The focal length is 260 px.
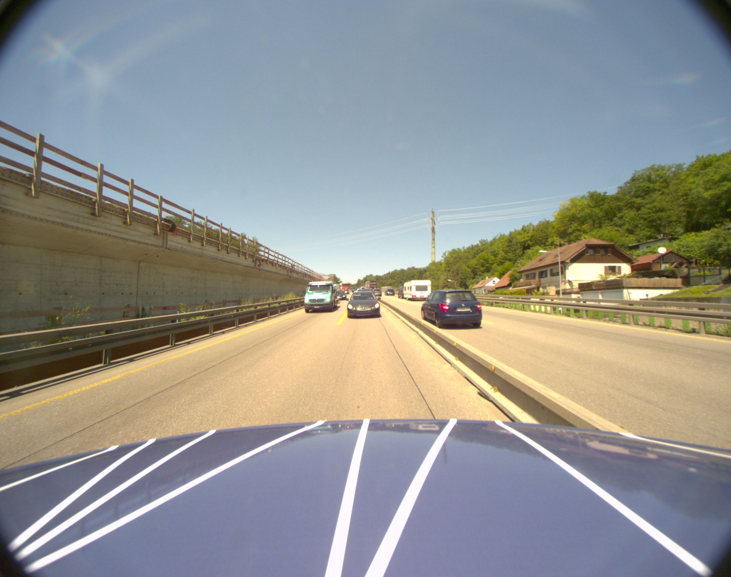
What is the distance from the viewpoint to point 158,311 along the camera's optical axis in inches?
399

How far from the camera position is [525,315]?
45.7 feet

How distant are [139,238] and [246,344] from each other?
6447 millimetres

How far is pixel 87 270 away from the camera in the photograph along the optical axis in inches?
360

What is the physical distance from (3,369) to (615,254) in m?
54.3

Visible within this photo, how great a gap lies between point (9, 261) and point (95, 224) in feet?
6.94

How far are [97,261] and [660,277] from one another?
159ft

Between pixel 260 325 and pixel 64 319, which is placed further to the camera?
pixel 260 325

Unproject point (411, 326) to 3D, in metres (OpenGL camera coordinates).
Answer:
(1.77, -1.40, -10.23)

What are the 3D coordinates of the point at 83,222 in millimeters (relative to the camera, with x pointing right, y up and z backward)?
(-8892, 2171, -8067)

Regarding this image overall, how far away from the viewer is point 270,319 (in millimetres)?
15425

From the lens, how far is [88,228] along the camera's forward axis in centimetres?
820

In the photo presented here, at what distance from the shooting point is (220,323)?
391 inches

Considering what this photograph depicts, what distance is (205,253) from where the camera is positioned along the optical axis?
14415 mm

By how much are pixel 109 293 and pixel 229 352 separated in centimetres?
686

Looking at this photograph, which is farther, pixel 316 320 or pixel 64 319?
pixel 316 320

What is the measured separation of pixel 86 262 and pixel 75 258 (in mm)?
363

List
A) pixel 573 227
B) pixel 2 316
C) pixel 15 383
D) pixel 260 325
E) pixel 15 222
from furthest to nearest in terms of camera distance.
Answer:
pixel 573 227 → pixel 260 325 → pixel 2 316 → pixel 15 222 → pixel 15 383

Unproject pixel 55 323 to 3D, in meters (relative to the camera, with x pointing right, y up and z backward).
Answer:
(-8.12, -0.85, -6.69)

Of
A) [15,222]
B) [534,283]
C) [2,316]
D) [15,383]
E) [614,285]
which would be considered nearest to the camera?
[15,383]

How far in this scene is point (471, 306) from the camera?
8596 mm

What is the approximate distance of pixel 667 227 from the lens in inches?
2197

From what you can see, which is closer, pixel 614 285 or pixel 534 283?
pixel 614 285
